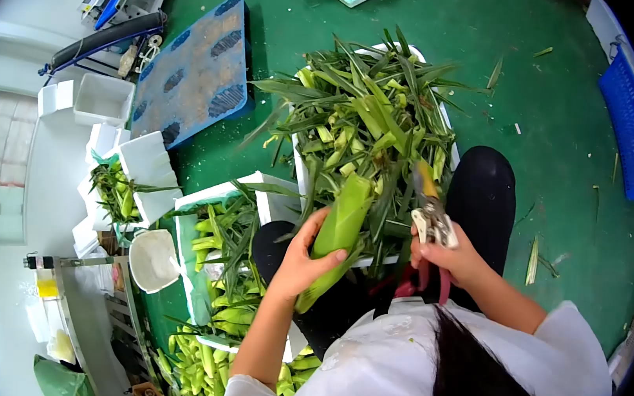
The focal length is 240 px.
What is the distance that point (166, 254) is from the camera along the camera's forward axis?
52.56 inches

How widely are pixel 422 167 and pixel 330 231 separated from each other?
15.3cm

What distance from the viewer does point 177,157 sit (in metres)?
1.360

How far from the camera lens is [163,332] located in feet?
4.526

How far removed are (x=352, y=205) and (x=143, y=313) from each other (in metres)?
2.164

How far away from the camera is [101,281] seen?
1.328 meters

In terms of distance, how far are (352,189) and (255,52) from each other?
1231 mm

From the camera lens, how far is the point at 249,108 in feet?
3.730

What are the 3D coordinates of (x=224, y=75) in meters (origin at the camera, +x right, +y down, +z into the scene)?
(-0.455, -0.624, 1.037)

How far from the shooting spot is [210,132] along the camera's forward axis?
123.8 centimetres

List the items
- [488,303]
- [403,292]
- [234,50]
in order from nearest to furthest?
[488,303] < [403,292] < [234,50]

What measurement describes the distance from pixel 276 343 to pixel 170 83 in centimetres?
163.5

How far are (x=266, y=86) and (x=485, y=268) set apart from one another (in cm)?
70.2

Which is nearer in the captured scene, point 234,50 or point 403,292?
point 403,292

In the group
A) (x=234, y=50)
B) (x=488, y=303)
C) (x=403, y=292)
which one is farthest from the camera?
(x=234, y=50)

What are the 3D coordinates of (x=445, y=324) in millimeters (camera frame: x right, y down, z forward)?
(136, 128, 197)

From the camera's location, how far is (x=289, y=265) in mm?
350

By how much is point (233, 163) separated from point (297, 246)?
0.923 metres

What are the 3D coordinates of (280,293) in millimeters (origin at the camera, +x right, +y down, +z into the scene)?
(-54, 144, 342)

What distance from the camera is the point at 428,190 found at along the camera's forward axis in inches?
11.39

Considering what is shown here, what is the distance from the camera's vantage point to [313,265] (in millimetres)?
333
